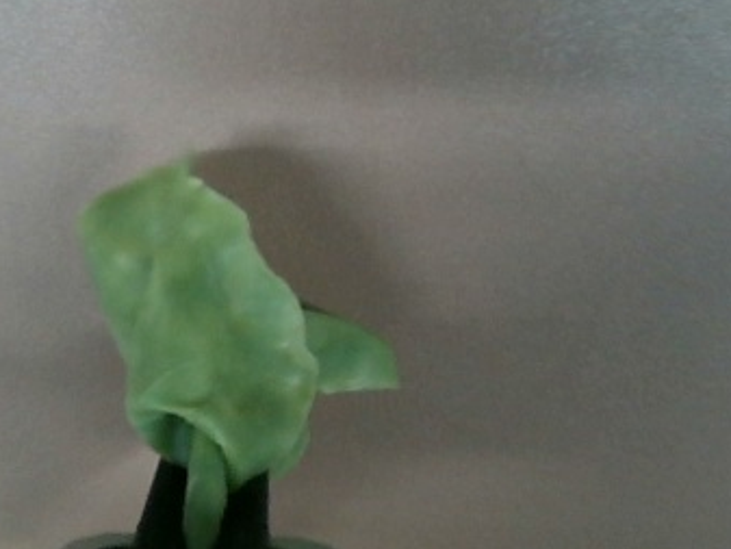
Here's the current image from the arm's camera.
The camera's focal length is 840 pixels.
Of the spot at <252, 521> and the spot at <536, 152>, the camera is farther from the spot at <536, 152>.
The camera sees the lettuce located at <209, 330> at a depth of 0.156 m.
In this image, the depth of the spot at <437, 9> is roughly 0.199 m.
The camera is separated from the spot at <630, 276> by 0.221 m.
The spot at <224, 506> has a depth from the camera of 0.142 m.
